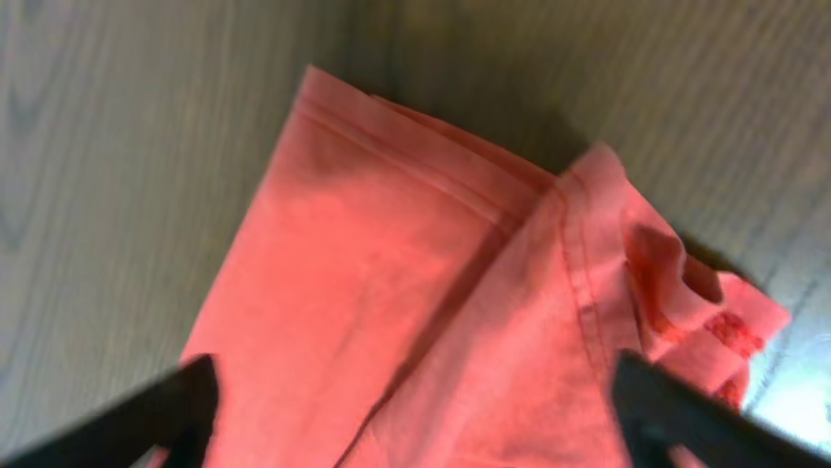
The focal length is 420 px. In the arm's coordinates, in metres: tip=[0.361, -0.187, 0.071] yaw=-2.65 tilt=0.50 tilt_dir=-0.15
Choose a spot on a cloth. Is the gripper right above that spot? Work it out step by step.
Cloth: at (443, 280)
Where the gripper would land: (486, 304)
Offset right in the image ≈ -0.022 m
Offset up in the image ≈ 0.004 m
Image right, in the arm's axes = (cos(yaw), sin(yaw)) = (cos(-2.65), sin(-2.65)) = (-0.882, -0.472)
Image up, in the arm's axes = (-sin(yaw), cos(yaw)) = (0.472, -0.882)
Move = offset right * image right + offset up * image up = -0.022 * (-0.882, -0.472) + 0.004 * (0.472, -0.882) = (0.021, 0.007) m
Goal = tip + move = (0.361, -0.187) + (0.021, 0.007) = (0.382, -0.180) m
Distance to move = sqrt(0.021^2 + 0.007^2) = 0.022 m
Lined up (within 0.02 m)? 0.022 >= 0.02, so no
